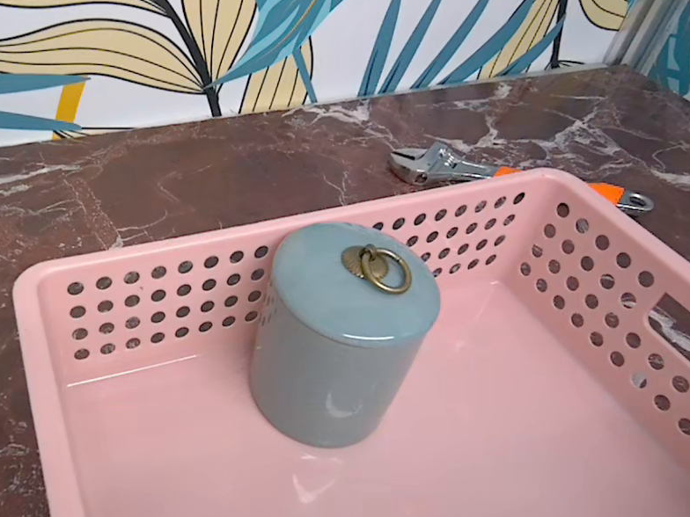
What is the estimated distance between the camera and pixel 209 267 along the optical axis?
0.31 metres

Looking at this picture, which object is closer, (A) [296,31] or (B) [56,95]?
(B) [56,95]

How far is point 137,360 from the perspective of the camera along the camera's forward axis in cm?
32.2

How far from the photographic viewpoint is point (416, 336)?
0.28 m

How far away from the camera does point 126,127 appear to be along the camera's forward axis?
54.5 centimetres

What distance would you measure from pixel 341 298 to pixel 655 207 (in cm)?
40.1

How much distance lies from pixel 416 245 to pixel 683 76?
23.15 inches

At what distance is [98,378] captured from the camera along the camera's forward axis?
0.31 metres

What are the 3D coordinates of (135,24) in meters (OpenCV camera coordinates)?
(-0.183, -0.194, 0.497)

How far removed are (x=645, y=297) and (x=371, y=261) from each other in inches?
6.77

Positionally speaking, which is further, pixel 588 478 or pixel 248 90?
pixel 248 90

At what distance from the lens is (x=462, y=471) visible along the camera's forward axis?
1.121 feet

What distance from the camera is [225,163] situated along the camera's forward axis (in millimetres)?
505

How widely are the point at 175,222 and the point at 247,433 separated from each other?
0.18 m

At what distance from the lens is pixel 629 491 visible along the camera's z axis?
14.28 inches

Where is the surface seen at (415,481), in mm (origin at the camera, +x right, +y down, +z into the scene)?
(33, 109, 328)

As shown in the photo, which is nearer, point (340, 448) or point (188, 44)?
point (340, 448)
